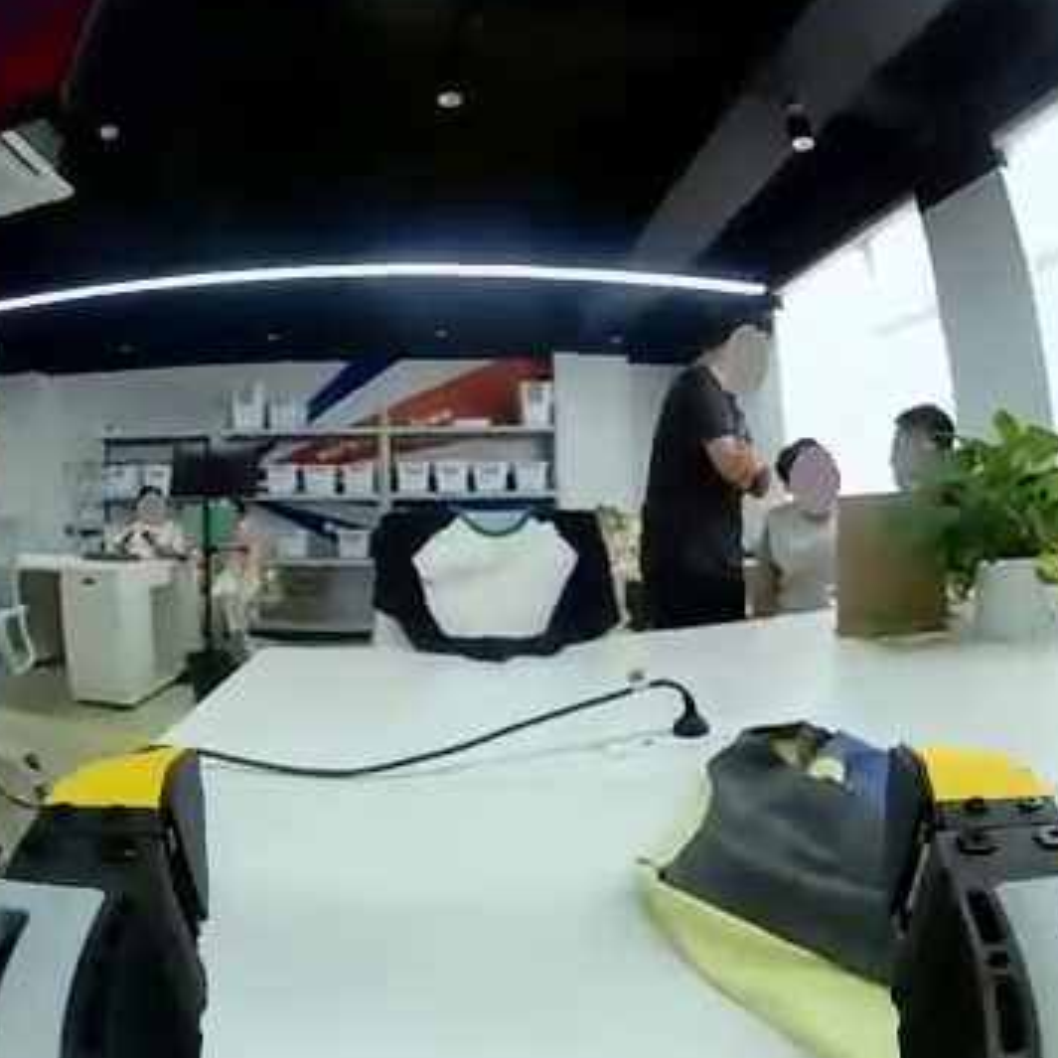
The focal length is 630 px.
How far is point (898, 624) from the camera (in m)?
0.951
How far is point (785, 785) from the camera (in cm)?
37.2
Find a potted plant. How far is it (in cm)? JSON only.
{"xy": [1011, 502], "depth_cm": 77.1}
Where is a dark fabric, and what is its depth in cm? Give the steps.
Location: (692, 508)
Endpoints: (688, 577), (702, 369)
Size in the image = sqrt((702 - 688)^2 + (577 - 369)^2) = 208 px
Physical size ≈ 61.2 cm
Distance from the camera = focal length * physical size / size in the image = 630 * 61.2 / 208 = 185.4 cm
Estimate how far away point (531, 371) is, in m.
5.571
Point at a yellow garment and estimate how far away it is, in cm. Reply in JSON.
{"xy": [704, 934], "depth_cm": 23.8}
